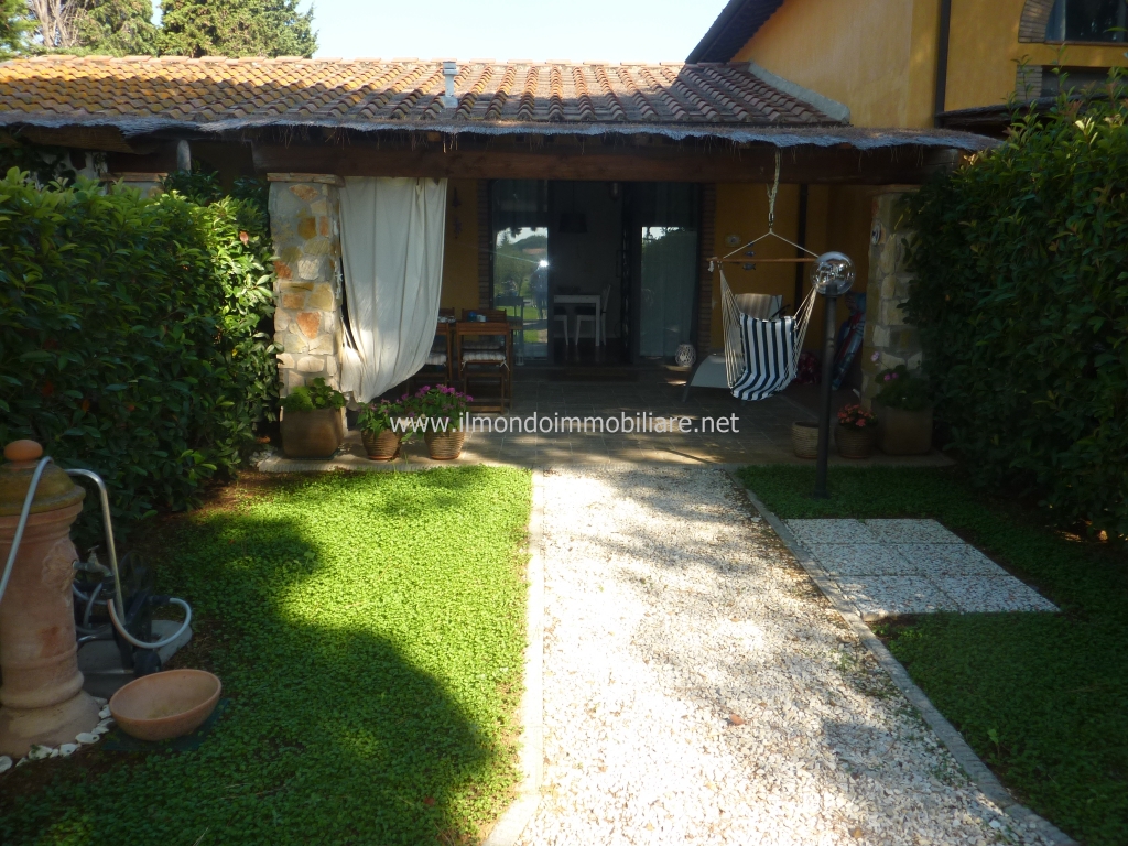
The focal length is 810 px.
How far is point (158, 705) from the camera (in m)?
2.451
